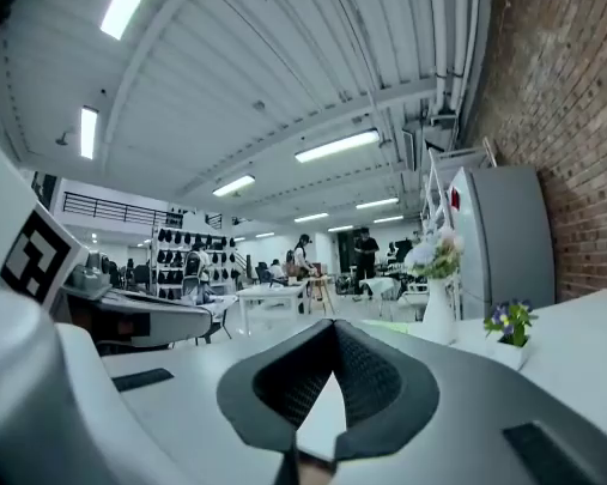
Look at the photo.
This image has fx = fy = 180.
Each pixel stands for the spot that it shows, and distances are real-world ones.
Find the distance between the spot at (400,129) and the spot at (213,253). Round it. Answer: Straight line: 4.7 meters.
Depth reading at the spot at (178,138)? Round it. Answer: I'd say 2.3 meters.
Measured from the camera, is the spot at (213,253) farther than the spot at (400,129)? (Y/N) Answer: Y
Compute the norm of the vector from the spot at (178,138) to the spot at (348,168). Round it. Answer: Around 3.1 meters.
